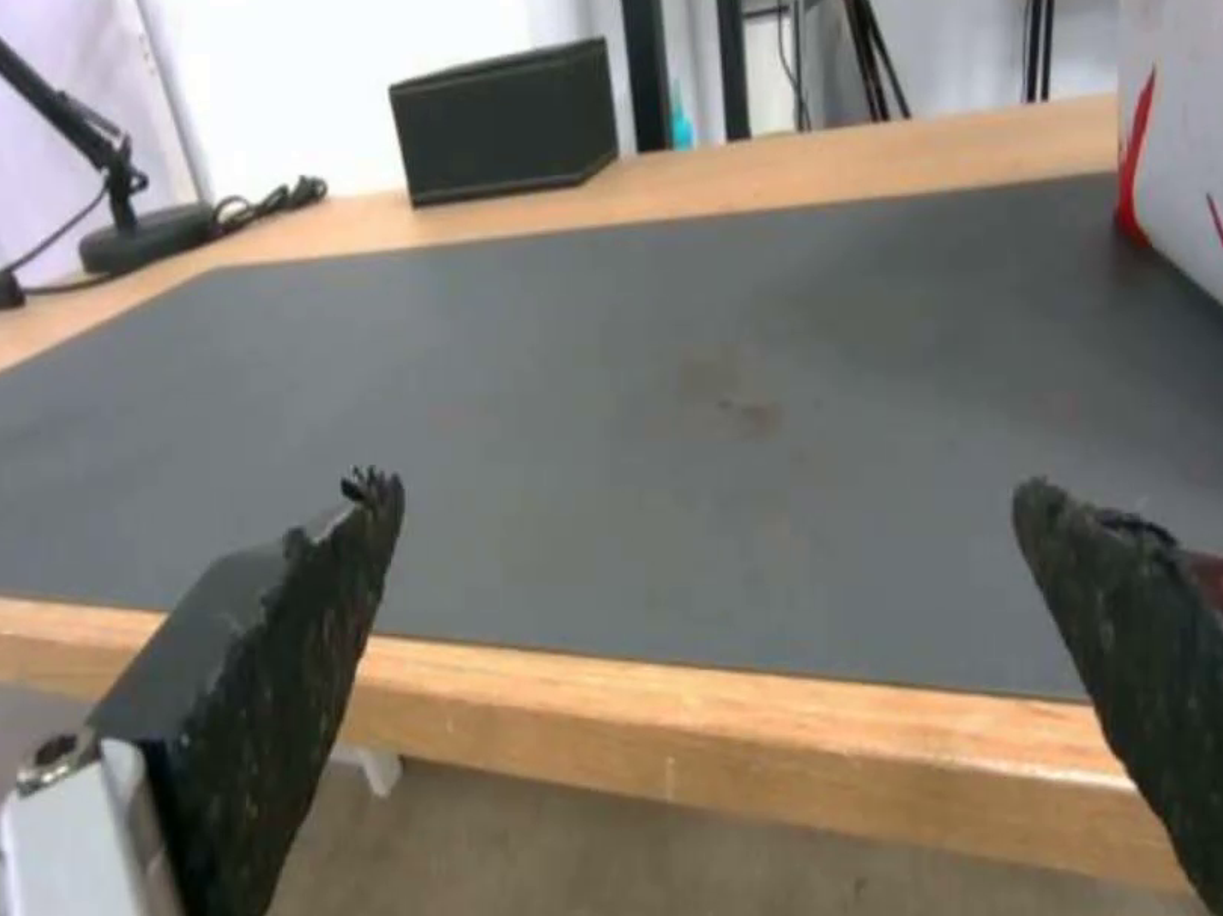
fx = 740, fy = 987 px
> Give me the range from the camera to the black box. (in millimeters)
732
> I'd like the real length of the black box, please. (in millimeters)
224
